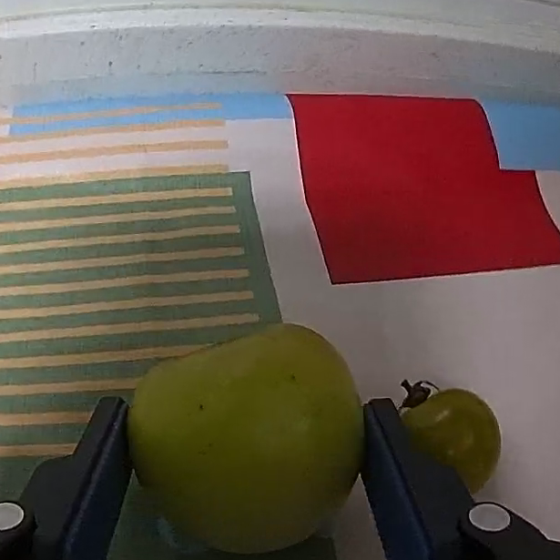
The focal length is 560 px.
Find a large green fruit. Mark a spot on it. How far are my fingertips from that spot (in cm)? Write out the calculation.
Where the fingertips would meet: at (243, 415), depth ≈ 13.1 cm
Large green fruit: at (249, 429), depth ≈ 9.6 cm
Forward = object depth - fingertip depth = 9.6 - 13.1 = -3.5 cm
Right of the fingertips ≈ 0.1 cm
Down from the fingertips ≈ -0.7 cm
Straight-line distance = √(forward² + right² + down²) = √((-3.5)² + 0.1² + (-0.7)²) = 3.6 cm
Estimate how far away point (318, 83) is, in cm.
21.7
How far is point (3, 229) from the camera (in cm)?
17.3
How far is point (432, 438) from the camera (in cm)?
12.2
